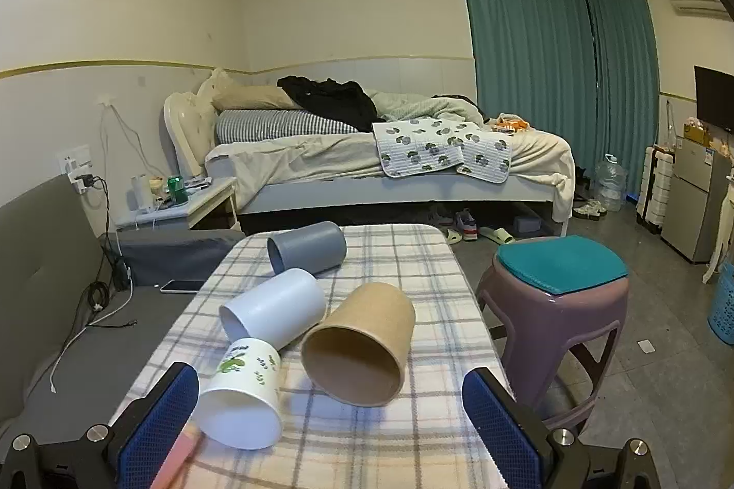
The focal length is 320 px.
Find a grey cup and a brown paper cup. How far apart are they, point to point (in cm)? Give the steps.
Grey cup: at (316, 248), depth ≈ 44.0 cm
Brown paper cup: at (356, 352), depth ≈ 31.7 cm
Gap across the image ≈ 12.5 cm
Depth gap = 44.0 - 31.7 = 12.3 cm
Straight-line distance = sqrt(gap across the image^2 + depth gap^2) = sqrt(12.5^2 + 12.3^2) = 17.5 cm
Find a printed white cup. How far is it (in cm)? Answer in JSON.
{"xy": [238, 410], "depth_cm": 21.7}
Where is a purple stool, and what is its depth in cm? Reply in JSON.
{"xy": [545, 327], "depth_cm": 44.2}
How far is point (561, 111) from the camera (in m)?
2.319
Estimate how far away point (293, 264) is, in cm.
42.5
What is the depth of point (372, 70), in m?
2.425
